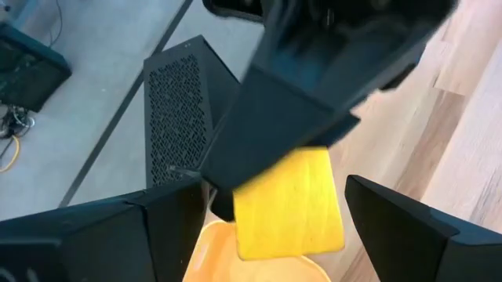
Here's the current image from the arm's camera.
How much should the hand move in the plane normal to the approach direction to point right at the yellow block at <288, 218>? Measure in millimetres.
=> right: 2, then down: 0
